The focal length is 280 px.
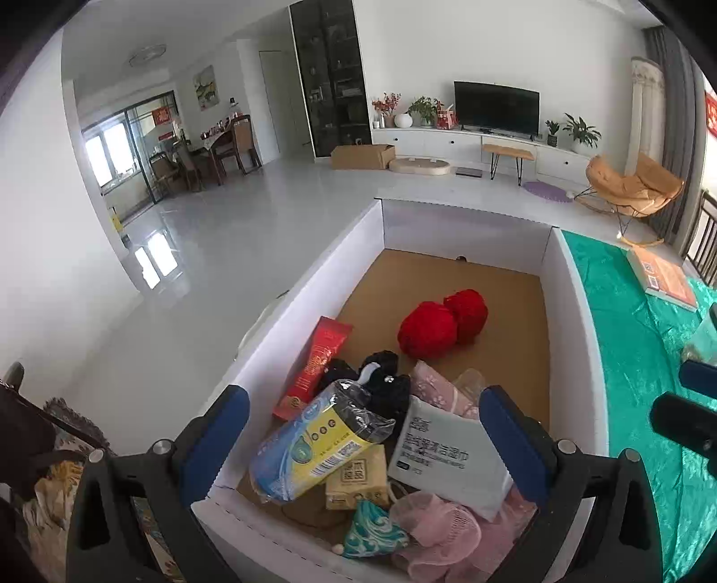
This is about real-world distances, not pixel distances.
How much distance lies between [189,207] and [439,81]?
10.764 feet

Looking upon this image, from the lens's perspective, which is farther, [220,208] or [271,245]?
[220,208]

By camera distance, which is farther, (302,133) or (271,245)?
(302,133)

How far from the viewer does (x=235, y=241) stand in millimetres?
1924

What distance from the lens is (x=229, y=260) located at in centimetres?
173.8

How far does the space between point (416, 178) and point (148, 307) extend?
2.431 meters

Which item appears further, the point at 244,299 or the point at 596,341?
the point at 244,299

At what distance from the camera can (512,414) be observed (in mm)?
85

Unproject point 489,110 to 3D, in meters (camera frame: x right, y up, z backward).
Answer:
(1.259, 1.948, -2.007)

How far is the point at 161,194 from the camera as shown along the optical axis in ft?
11.516

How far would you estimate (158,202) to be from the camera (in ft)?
11.763

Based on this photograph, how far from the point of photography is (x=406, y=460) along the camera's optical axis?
0.700 ft

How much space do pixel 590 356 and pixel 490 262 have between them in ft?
0.885

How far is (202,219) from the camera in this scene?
2.448m

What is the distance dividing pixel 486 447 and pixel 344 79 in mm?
3390

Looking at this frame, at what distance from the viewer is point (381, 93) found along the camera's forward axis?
2335mm

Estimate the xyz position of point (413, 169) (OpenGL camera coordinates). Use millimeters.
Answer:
(484, 1314, -2361)

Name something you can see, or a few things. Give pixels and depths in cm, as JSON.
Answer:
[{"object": "small tan pack", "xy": [358, 484], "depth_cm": 20.4}, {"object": "white flat pack", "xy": [443, 453], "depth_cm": 19.5}, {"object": "long white-walled box", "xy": [576, 314], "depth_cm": 22.8}]
